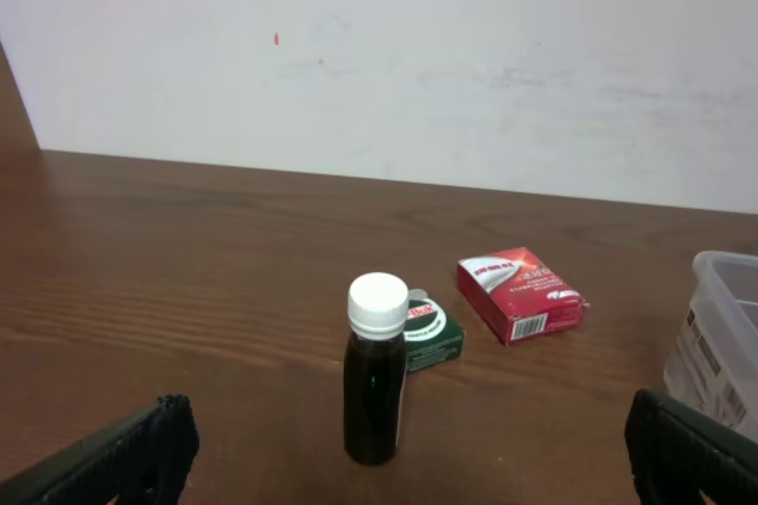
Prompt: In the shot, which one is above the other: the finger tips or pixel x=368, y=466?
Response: the finger tips

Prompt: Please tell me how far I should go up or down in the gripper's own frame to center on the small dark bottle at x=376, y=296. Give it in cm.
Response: down: 4.1 centimeters

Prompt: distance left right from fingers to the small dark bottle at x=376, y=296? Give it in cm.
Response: left: 1.0 centimeters

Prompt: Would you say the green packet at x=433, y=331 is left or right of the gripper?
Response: right

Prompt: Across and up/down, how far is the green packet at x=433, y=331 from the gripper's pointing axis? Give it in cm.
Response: right: 2.4 centimeters, down: 12.1 centimeters

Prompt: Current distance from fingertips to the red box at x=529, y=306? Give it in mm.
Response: approximately 273 millimeters

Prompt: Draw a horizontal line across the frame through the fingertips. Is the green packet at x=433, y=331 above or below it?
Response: above

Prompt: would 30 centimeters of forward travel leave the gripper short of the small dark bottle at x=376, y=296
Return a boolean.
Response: false

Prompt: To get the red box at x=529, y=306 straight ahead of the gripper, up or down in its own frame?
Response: down

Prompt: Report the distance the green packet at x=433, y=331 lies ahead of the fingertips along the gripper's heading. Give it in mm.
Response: approximately 196 millimeters

